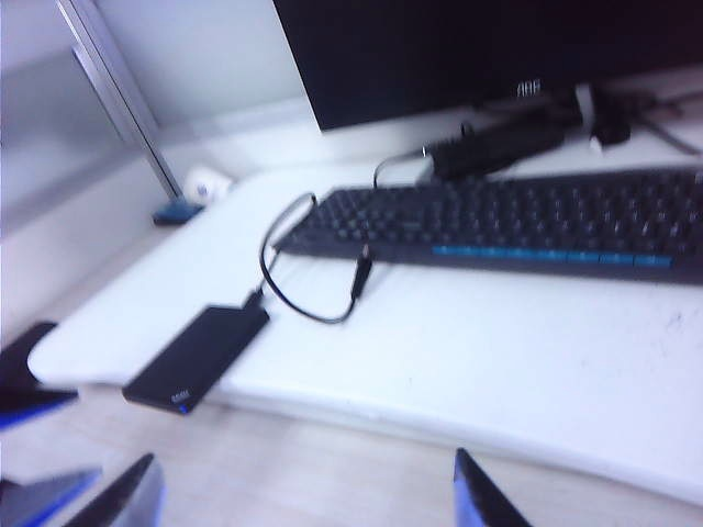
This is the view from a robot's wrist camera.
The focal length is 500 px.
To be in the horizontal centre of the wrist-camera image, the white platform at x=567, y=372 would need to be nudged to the left.
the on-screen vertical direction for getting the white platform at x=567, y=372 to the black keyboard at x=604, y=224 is up
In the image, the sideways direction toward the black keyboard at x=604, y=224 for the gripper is right.
